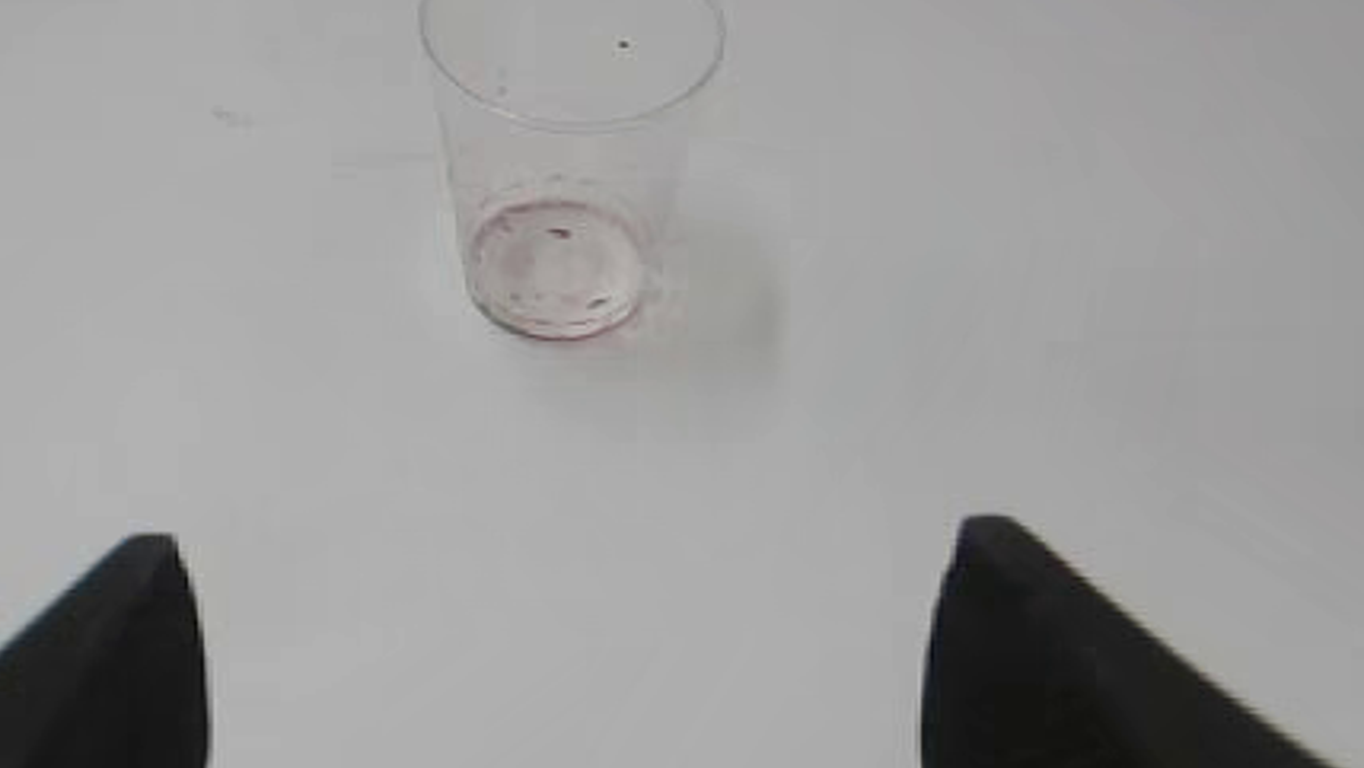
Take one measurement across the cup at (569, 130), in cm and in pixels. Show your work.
Real size: about 6.2 cm
Edge pixels: (449, 152), (700, 108)
Size in the image = sqrt((700 - 449)^2 + (152 - 108)^2) = 255 px
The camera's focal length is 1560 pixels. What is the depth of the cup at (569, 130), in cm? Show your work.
Distance from the camera = focal length * real size / size in the image = 1560 * 6.2 / 255 = 37.9 cm
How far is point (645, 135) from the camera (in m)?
0.36
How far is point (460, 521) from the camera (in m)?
0.38
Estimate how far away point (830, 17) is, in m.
0.51
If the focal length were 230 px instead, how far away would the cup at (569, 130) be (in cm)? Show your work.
Distance from the camera = focal length * real size / size in the image = 230 * 6.2 / 255 = 5.6 cm
